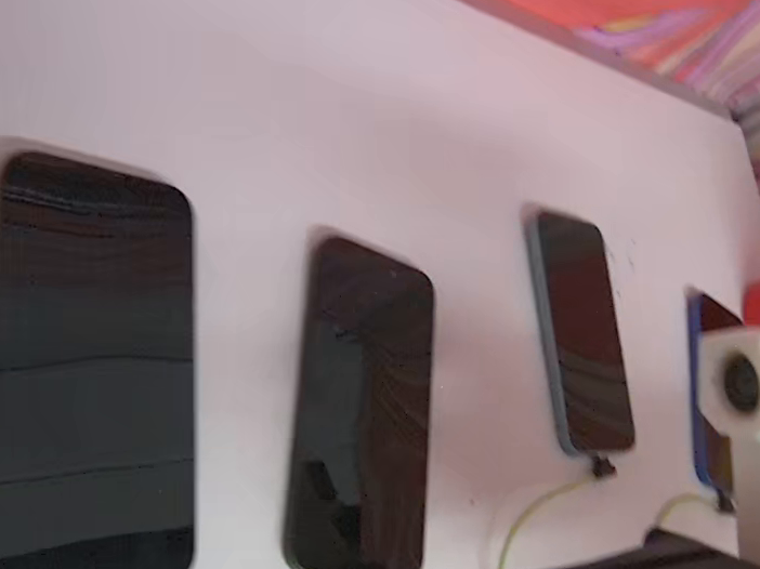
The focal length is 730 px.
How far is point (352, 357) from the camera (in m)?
0.339
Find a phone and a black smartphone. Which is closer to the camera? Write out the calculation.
Phone: at (572, 272), depth ≈ 46.9 cm
Black smartphone: at (88, 388), depth ≈ 25.8 cm
Depths: 25.8 < 46.9
Answer: black smartphone
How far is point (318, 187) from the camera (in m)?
0.359
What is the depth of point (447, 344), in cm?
39.2
